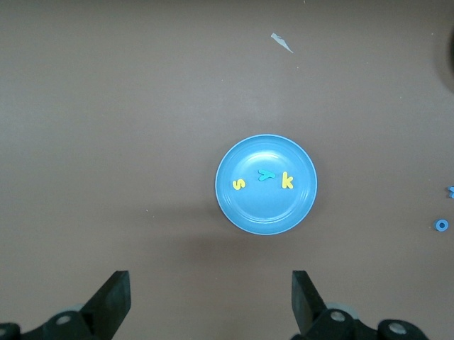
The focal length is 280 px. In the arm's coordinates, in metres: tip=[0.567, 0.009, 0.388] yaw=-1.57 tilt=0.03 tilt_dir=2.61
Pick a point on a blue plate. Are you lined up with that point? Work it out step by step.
Blue plate: at (266, 212)
Where the gripper would land: (227, 182)
Gap right in the picture ≈ 0.077 m
Gap up in the picture ≈ -0.063 m
Picture right, in the arm's axes = (cos(yaw), sin(yaw)) = (cos(-1.57), sin(-1.57)) = (0.001, -1.000)
Picture up, in the arm's axes = (-sin(yaw), cos(yaw)) = (1.000, 0.001)
Move = gap right · picture right + gap up · picture up = 0.077 · (0.001, -1.000) + (-0.063) · (1.000, 0.001) = (-0.063, -0.077) m
New position = tip + move = (0.567, 0.009) + (-0.063, -0.077) = (0.504, -0.068) m
Length of the move = √((-0.063)² + (-0.077)²) = 0.099 m
Lined up (within 0.02 m)? 0.099 ≥ 0.02, so no
